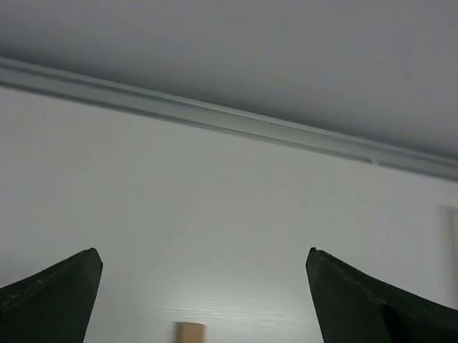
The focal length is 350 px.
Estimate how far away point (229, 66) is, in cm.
50.7
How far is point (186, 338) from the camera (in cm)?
44.7
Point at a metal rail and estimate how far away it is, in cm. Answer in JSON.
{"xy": [224, 115], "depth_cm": 57.0}
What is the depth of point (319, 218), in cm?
57.3
